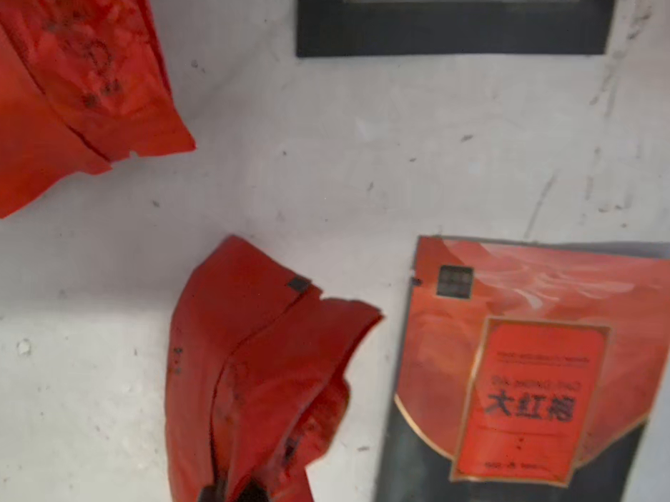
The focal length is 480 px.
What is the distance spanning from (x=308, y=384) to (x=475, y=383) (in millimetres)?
81

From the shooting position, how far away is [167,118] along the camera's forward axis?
93mm

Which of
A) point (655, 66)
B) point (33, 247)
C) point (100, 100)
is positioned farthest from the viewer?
point (655, 66)

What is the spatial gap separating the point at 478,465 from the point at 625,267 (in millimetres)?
68

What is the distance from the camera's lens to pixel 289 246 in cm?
12.8

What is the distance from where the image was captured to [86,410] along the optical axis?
124mm

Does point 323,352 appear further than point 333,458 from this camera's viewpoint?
No

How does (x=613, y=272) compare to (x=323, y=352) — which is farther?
(x=613, y=272)

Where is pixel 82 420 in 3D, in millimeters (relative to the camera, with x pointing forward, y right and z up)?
(124, -71, -45)

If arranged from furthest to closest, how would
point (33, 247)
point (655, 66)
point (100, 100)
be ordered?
point (655, 66) → point (33, 247) → point (100, 100)

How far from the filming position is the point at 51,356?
0.118 metres

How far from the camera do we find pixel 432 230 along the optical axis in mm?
139

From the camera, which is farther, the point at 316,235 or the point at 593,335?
the point at 593,335

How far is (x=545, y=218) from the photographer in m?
0.146

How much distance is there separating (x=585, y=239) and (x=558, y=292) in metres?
0.016

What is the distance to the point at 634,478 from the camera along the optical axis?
7.04 inches

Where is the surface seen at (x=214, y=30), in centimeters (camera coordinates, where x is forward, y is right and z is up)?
(11.0, -2.9, 4.9)

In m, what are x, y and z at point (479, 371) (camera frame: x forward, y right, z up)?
(0.149, 0.039, -0.032)

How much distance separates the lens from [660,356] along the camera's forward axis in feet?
0.534

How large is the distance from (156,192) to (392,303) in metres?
0.071

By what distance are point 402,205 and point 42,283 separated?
0.097 meters

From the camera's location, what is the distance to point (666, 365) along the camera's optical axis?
16.5 centimetres

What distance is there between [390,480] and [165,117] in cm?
11.9
